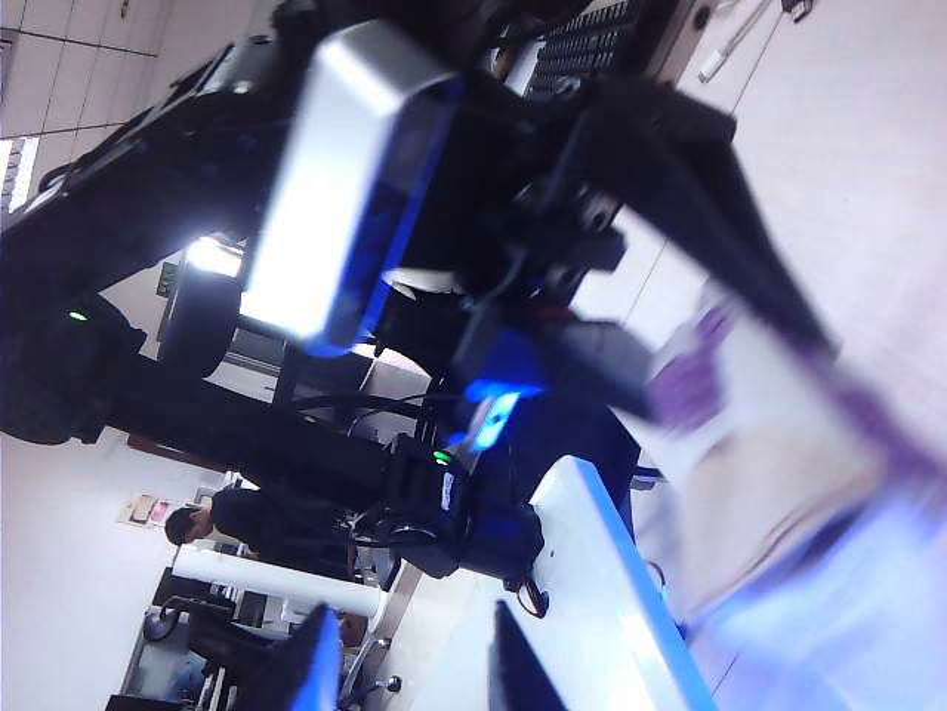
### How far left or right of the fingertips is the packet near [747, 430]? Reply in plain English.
I need to move sideways to line up with the packet near [747, 430], and the move is 6.2 cm to the right.

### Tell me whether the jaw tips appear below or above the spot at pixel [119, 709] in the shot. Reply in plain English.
In the shot, the jaw tips are above the spot at pixel [119, 709].

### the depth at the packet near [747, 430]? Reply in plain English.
The packet near [747, 430] is at a depth of 13.7 cm.

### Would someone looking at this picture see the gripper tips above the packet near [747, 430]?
No.

